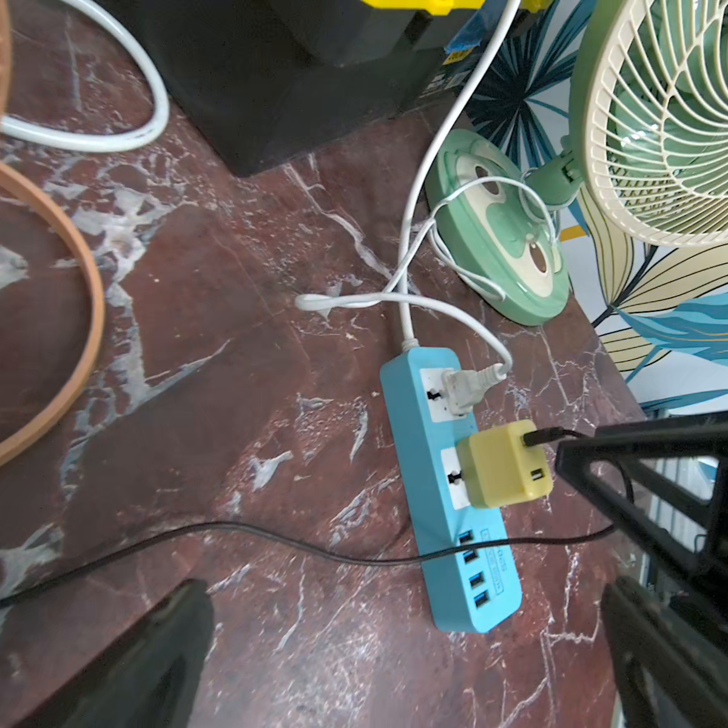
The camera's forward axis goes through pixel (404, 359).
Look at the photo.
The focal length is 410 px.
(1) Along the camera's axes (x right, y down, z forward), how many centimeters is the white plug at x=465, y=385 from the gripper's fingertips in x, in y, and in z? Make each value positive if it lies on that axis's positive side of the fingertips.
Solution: (3.9, -3.7, 16.6)
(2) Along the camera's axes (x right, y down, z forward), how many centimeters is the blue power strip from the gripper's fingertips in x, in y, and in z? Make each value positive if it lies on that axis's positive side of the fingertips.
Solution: (4.0, 6.9, 14.1)
